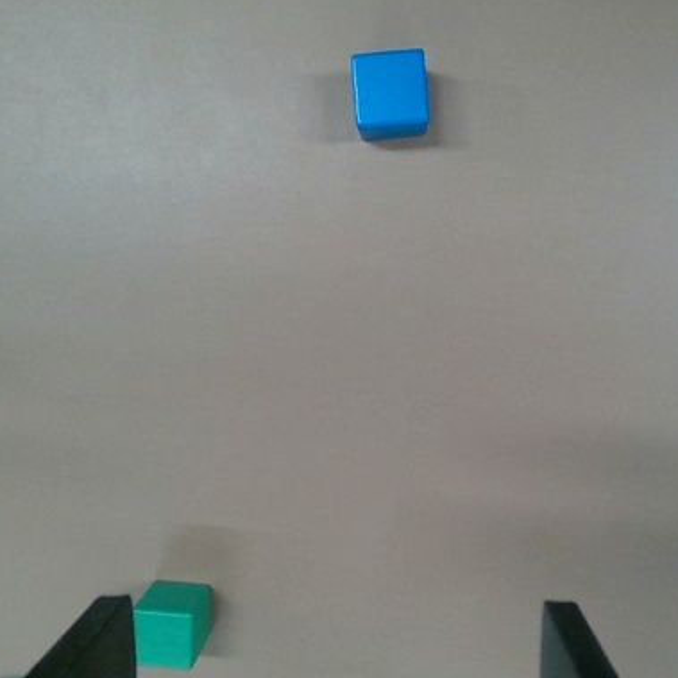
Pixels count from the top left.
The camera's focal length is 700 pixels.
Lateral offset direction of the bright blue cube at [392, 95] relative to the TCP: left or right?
Confirmed: right.
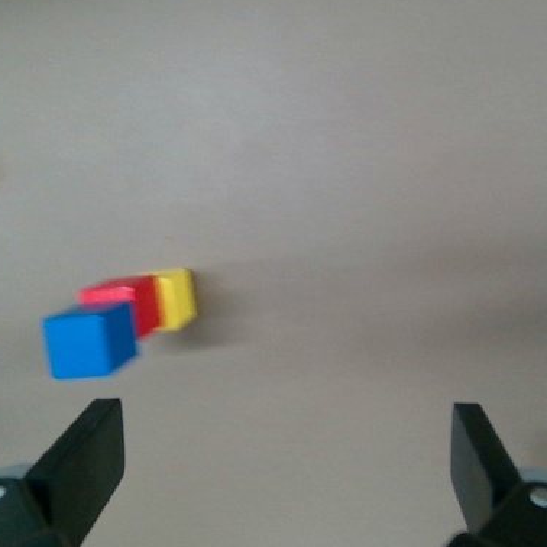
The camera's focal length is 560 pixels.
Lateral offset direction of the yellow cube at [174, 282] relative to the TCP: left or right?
Confirmed: left.
